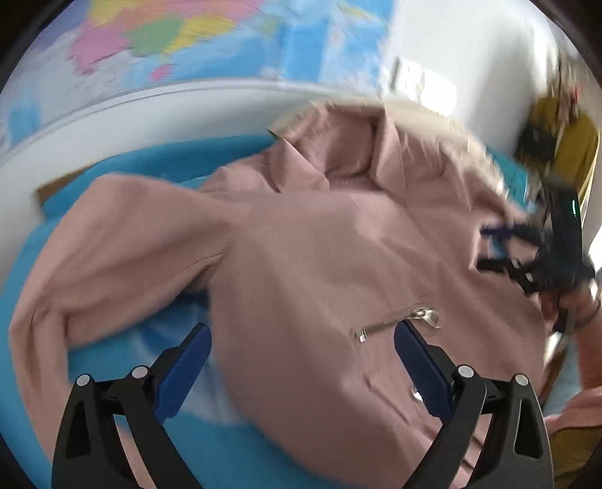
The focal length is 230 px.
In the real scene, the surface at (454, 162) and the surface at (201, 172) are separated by 17.8 inches, point to point.
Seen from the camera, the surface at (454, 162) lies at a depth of 12.8 inches.
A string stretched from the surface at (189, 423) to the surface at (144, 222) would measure 5.7 inches.
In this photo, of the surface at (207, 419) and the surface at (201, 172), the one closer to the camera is the surface at (207, 419).
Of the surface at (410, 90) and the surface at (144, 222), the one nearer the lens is the surface at (144, 222).
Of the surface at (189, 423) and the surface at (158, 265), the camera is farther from the surface at (158, 265).
